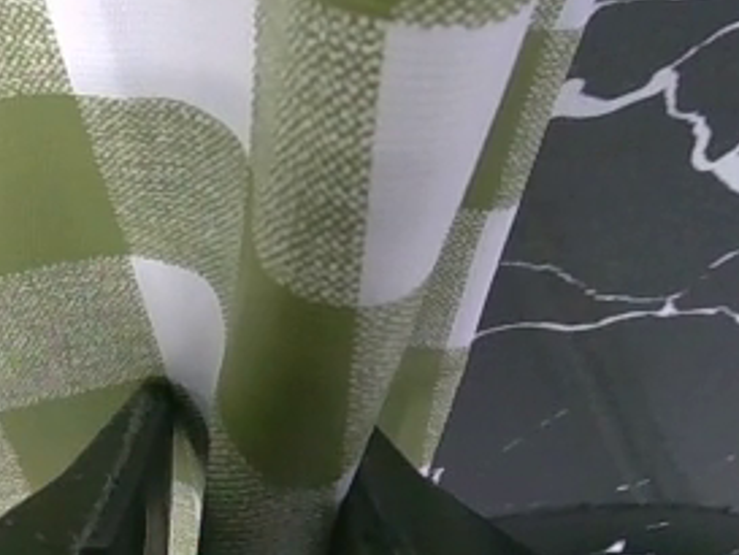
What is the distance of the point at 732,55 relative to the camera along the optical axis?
12.7 centimetres

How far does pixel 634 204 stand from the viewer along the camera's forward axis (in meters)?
0.14

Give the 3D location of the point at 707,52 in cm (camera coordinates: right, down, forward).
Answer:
(3.8, -2.6, 12.6)

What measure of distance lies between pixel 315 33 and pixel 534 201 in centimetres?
5.9

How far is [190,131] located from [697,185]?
70 millimetres

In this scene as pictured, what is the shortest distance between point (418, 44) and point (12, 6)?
0.129 feet

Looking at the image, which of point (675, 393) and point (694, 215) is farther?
point (675, 393)

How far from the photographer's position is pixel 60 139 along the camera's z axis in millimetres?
107

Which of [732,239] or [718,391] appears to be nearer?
[732,239]

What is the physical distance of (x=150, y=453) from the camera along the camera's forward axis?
117mm

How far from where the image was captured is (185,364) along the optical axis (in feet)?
0.44

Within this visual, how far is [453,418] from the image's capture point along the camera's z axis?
168 mm

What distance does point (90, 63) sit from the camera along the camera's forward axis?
10.0 centimetres

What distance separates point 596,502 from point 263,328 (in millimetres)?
109

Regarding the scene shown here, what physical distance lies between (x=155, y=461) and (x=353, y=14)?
62 mm

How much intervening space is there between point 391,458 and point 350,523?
0.040 ft

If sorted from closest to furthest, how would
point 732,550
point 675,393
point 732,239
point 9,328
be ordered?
point 9,328 → point 732,239 → point 675,393 → point 732,550

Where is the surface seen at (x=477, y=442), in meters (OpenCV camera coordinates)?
(0.017, 0.027, 0.175)

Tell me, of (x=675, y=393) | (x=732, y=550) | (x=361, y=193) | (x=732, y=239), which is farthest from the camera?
(x=732, y=550)

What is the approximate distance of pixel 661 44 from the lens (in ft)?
0.41

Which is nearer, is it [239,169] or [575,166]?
[239,169]

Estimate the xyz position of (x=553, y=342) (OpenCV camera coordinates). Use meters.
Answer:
(0.027, 0.010, 0.160)

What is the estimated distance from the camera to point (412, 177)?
0.301 feet
